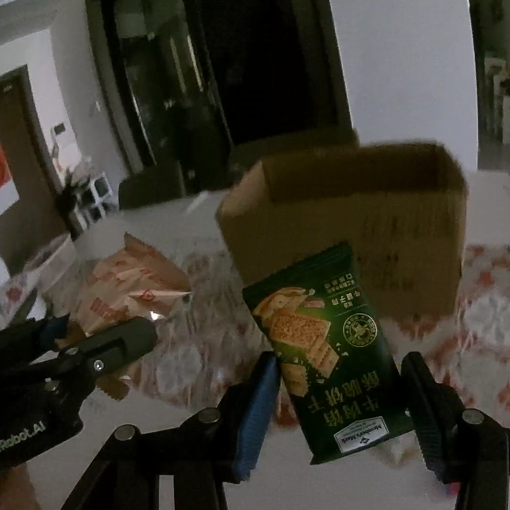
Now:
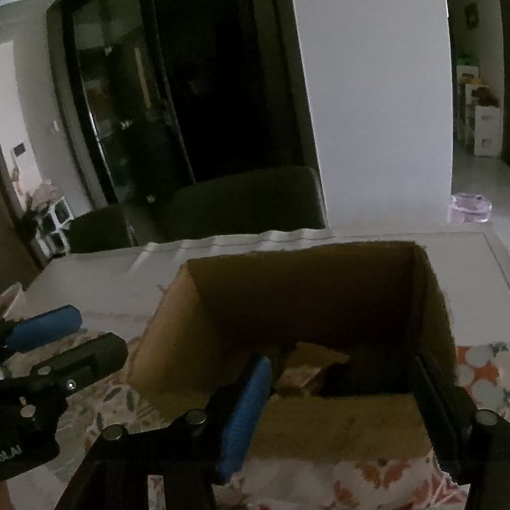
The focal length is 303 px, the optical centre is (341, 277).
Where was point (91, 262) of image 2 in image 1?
[138, 215]
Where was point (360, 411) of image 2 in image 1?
[400, 210]
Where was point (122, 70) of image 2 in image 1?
[165, 55]
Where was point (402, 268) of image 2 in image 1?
[427, 163]
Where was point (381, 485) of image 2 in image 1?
[416, 336]
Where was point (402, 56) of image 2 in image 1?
[429, 43]
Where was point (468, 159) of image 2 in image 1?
[498, 148]
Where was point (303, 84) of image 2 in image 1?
[339, 67]
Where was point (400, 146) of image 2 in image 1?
[430, 125]
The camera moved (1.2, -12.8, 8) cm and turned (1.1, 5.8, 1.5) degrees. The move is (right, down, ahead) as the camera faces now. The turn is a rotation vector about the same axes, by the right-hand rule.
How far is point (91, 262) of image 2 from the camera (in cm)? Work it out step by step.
In image 1: (138, 215)
Lens distortion: too large to triangulate
Estimated depth ~ 66.6 cm
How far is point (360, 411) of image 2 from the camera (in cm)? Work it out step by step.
In image 1: (400, 210)
Lens distortion: too large to triangulate
Estimated depth ~ 16.1 cm
